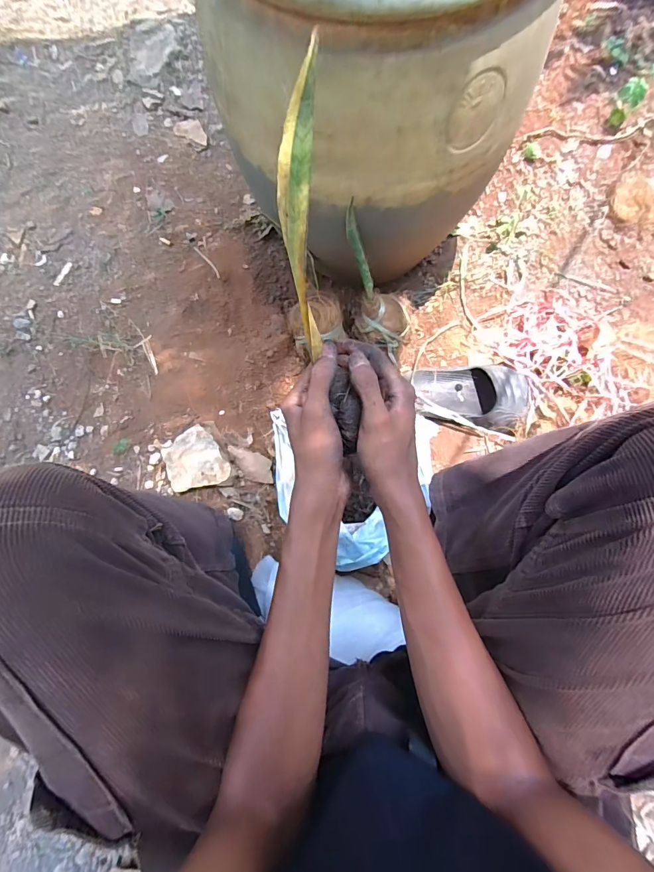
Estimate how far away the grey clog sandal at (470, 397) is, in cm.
71.8
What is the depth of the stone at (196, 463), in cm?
73.2
